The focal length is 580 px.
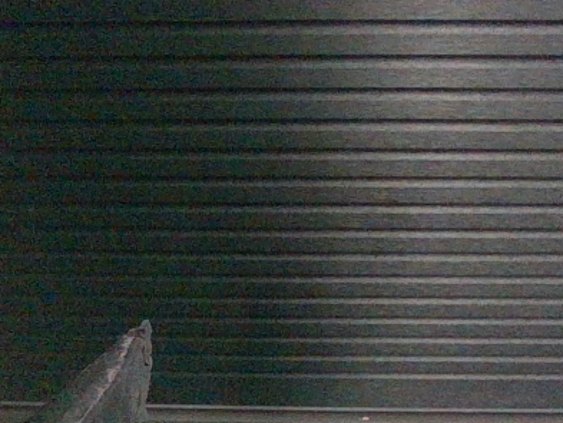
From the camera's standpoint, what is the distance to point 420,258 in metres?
0.460

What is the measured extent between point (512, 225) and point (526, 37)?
147 mm

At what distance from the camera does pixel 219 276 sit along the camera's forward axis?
48.2 cm

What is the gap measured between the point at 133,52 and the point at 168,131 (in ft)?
0.192

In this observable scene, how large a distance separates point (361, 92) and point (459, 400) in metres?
0.312

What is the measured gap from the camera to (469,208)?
431 millimetres

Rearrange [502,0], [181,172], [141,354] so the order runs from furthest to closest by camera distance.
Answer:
[181,172] → [502,0] → [141,354]

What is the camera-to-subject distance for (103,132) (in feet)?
1.391

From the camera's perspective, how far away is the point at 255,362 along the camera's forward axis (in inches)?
20.59

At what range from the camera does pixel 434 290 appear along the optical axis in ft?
1.547

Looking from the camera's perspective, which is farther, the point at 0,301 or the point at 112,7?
the point at 0,301

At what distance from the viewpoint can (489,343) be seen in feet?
1.615

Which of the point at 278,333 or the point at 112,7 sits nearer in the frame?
the point at 112,7

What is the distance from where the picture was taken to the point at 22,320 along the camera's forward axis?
520 mm

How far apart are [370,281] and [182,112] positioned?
20.1 centimetres

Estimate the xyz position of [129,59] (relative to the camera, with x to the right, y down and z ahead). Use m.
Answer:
(-0.101, -0.102, 0.393)

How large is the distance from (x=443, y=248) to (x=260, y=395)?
22.5cm

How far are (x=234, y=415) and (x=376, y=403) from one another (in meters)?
0.136

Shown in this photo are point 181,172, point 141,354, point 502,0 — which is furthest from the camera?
point 181,172

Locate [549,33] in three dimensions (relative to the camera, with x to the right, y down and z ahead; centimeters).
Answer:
(17.2, -11.4, 35.6)

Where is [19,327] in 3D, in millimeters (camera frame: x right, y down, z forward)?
(-229, 102, 523)

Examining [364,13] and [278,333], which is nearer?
[364,13]

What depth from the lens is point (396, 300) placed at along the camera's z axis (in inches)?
18.95
